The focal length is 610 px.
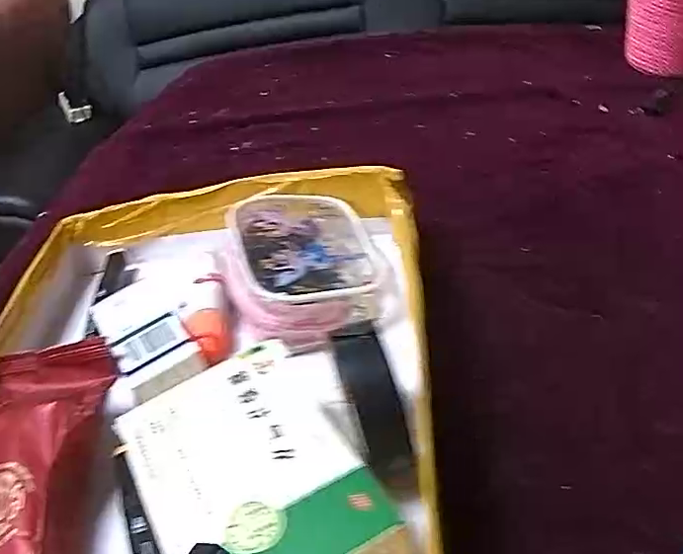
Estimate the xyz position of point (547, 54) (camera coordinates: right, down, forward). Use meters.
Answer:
(0.212, -0.252, 0.611)

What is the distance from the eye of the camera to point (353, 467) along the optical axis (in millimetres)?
182

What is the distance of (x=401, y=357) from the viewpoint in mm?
271

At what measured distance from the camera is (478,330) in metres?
0.29

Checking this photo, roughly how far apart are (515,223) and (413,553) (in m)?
0.23

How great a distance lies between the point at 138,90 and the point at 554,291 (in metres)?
1.50

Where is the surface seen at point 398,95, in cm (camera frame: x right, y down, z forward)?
(4.8, -17.2, 55.4)

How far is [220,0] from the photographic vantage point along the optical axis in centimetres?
146.5

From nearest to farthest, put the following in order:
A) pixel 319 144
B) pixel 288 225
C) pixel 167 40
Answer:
1. pixel 288 225
2. pixel 319 144
3. pixel 167 40

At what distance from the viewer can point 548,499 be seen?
20.9 cm

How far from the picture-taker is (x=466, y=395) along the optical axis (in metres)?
0.26

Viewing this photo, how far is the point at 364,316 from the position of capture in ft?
0.93

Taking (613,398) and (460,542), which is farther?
(613,398)

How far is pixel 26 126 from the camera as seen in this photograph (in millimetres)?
1475

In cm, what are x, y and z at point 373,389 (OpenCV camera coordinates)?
(1.0, 3.7, 19.8)

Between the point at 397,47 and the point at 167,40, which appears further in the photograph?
the point at 167,40

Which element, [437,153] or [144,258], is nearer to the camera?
[144,258]

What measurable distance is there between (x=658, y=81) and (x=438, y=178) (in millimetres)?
302

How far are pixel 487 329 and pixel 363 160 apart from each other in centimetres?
20.8

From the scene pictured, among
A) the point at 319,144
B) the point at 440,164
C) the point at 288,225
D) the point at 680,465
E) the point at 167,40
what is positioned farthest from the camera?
the point at 167,40

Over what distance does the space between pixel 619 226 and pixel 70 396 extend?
0.32 m

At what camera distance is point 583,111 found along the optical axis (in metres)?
0.49

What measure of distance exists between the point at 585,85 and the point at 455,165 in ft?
0.68
